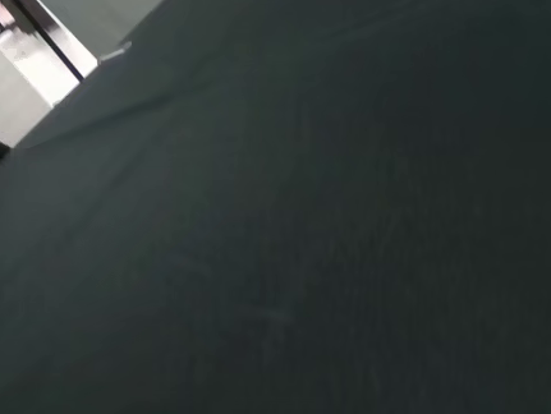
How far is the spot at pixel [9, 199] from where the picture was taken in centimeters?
Depth: 64.6 centimetres.
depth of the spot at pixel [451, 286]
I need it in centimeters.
26.7 centimetres from the camera.
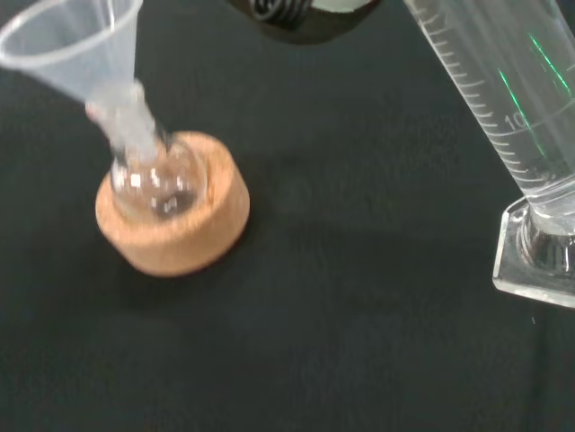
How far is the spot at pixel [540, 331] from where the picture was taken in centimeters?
Depth: 23.4 centimetres.
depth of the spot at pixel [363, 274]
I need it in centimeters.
27.0 centimetres from the camera.
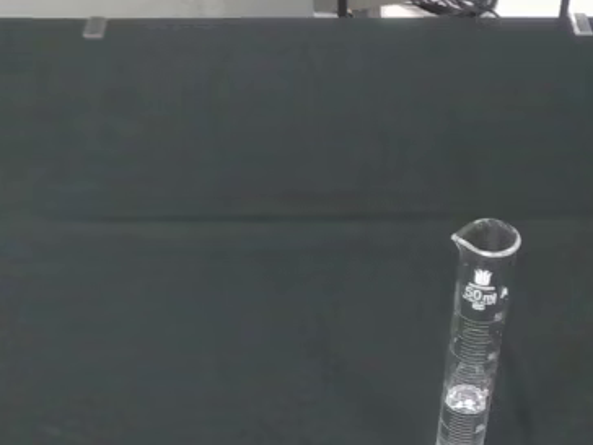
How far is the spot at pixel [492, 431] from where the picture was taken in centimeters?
Depth: 61.7 centimetres.
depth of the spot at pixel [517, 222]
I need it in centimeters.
78.3 centimetres from the camera.
